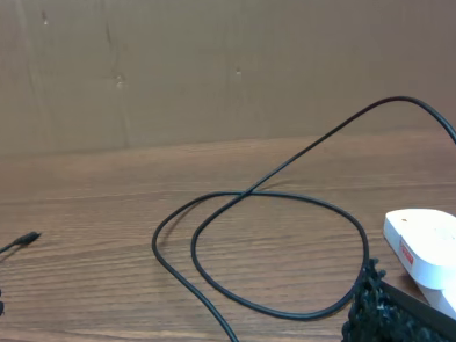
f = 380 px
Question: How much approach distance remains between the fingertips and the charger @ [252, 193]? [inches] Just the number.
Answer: 13.6

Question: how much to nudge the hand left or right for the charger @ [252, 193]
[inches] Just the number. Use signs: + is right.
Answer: 3.9

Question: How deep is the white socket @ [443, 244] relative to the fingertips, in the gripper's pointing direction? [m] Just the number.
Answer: 0.156

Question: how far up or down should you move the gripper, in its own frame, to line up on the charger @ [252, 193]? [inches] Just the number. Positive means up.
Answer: -6.7

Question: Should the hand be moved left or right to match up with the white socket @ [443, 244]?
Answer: right

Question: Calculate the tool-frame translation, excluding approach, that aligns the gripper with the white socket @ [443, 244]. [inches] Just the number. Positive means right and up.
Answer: 7.9, -4.1

